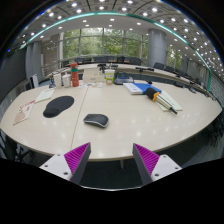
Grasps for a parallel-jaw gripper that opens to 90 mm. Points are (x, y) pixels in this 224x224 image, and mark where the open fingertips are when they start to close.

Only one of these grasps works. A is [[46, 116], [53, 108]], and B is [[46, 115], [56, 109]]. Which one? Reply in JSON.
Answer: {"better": "A", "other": "too_narrow"}

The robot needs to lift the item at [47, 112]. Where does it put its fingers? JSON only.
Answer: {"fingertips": [[52, 116], [58, 107]]}

